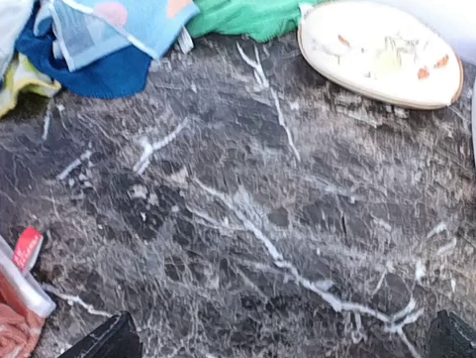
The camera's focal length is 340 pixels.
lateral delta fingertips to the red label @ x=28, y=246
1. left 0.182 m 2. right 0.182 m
1
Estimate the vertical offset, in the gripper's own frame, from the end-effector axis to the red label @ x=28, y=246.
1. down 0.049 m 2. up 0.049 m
1
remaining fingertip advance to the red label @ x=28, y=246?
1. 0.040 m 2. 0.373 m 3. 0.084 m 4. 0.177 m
3
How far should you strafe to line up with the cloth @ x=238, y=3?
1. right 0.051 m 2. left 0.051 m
2
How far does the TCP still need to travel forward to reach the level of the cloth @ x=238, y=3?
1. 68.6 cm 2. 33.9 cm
2
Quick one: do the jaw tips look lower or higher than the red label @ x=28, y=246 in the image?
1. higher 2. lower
2
